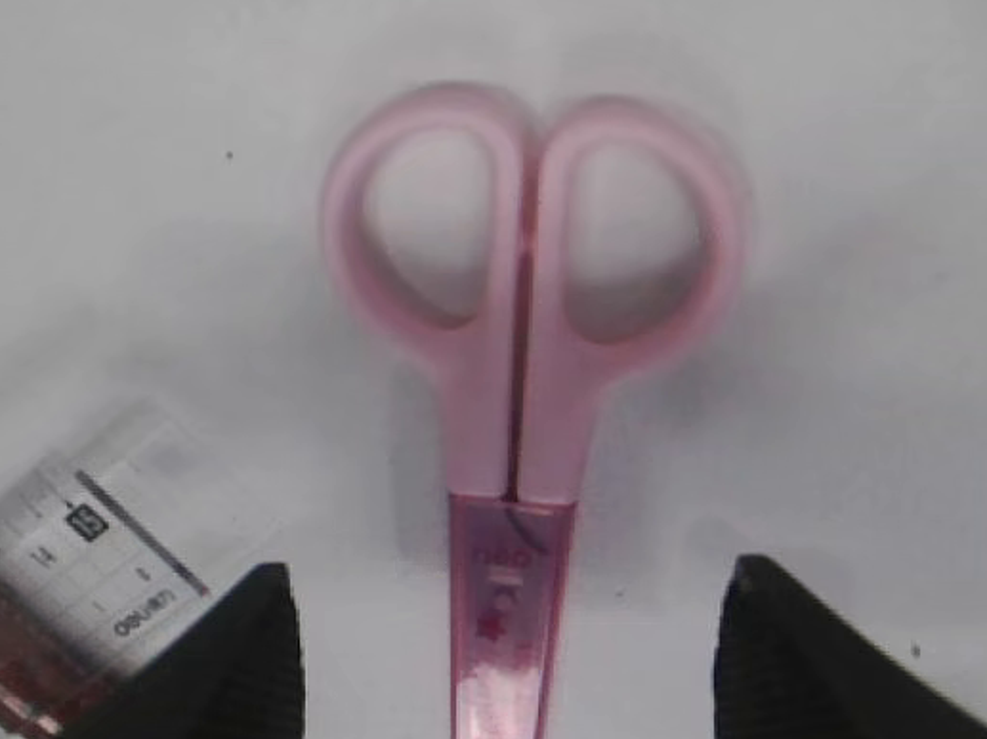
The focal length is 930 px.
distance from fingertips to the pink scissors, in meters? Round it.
0.03
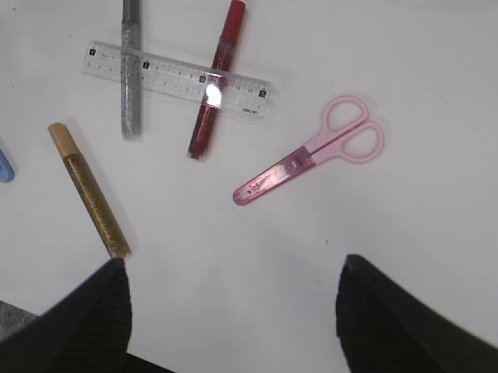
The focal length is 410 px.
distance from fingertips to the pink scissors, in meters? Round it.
0.21
